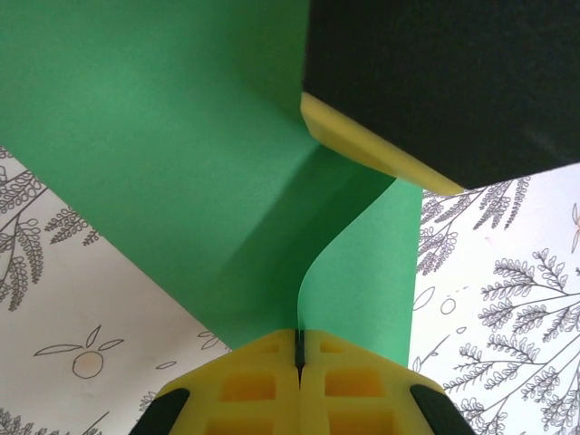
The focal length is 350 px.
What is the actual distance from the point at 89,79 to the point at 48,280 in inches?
2.18

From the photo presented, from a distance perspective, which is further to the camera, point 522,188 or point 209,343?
point 522,188

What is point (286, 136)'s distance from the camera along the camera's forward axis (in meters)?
0.105

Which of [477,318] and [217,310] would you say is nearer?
[217,310]

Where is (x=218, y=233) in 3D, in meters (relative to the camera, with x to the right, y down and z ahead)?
(-0.022, 0.005, 0.104)

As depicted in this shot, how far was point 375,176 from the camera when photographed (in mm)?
109

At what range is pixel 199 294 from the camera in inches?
4.16

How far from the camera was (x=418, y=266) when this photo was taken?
0.406ft

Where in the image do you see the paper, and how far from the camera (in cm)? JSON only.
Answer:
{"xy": [181, 136], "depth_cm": 9.9}

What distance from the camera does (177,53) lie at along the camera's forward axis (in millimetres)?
96

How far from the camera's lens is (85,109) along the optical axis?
9.3 centimetres

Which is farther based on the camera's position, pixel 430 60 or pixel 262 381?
pixel 262 381

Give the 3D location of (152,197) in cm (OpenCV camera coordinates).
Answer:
(-3.9, -0.6, 9.9)

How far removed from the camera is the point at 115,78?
0.093 m

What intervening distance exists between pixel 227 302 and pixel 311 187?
0.044 meters

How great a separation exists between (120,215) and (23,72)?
4.2cm

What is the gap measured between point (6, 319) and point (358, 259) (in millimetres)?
99

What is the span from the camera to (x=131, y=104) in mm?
95
